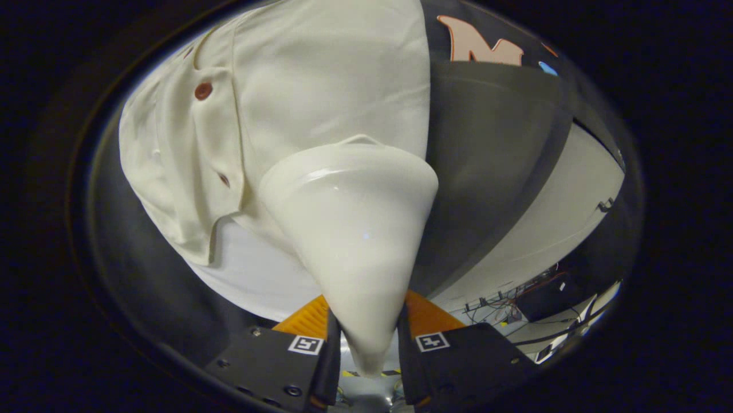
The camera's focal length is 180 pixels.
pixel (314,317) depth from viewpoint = 9.7 centimeters
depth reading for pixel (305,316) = 9.7 centimeters
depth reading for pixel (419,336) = 7.0 centimeters
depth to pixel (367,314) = 9.5 centimeters
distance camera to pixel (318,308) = 11.0 centimeters
